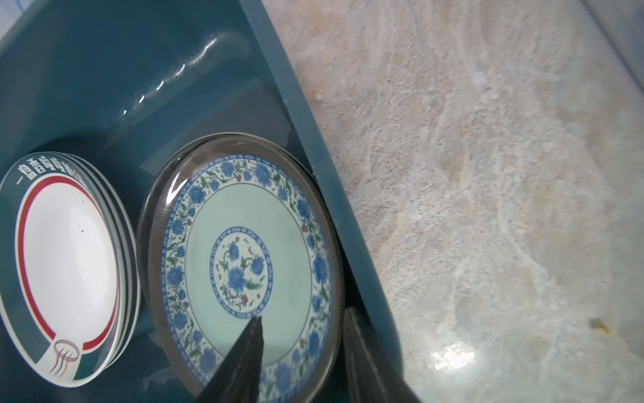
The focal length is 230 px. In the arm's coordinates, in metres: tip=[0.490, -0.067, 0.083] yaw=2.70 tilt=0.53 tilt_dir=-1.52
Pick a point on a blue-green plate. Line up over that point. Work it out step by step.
Blue-green plate: at (244, 251)
Where the gripper would land: (320, 307)
Offset right in the picture ≈ -0.055 m
Offset up in the picture ≈ 0.020 m
Picture right, in the arm's axes = (cos(yaw), sin(yaw)) = (cos(2.70), sin(2.70)) = (-0.904, 0.427)
Picture up, in the arm's axes = (-sin(yaw), cos(yaw)) = (-0.427, -0.904)
Move = offset right * picture right + offset up * picture up = -0.055 * (-0.904, 0.427) + 0.020 * (-0.427, -0.904) = (0.041, -0.042) m
Target = tip + move = (0.490, -0.067) + (0.041, -0.042) = (0.531, -0.109) m
Length of the move = sqrt(0.041^2 + (-0.042)^2) = 0.059 m
Lined up before the move (within 0.02 m)? 0.059 >= 0.02, so no
